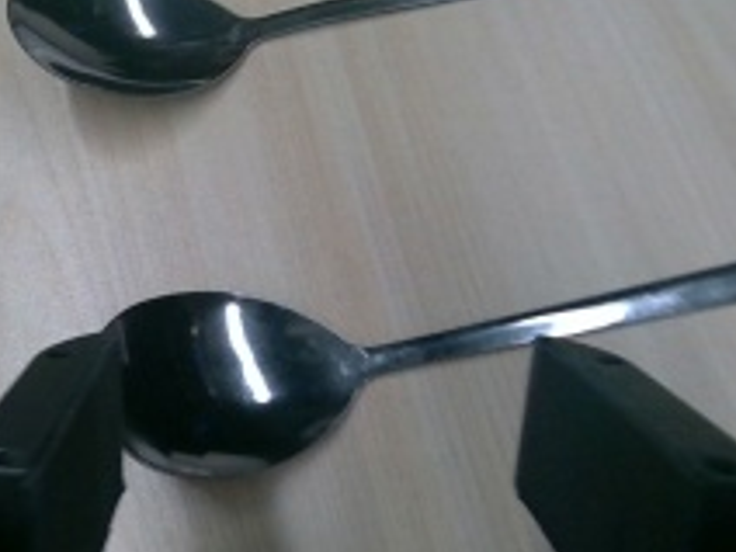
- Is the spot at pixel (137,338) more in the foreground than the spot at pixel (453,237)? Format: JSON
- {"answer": true}
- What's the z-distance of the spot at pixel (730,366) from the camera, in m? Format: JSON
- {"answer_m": 0.159}
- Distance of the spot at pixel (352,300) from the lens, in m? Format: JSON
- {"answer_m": 0.157}
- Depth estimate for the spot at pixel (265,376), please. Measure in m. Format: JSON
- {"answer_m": 0.134}
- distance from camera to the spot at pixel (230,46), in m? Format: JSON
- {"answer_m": 0.172}
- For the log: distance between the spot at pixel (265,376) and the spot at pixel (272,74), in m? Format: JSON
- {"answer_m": 0.076}
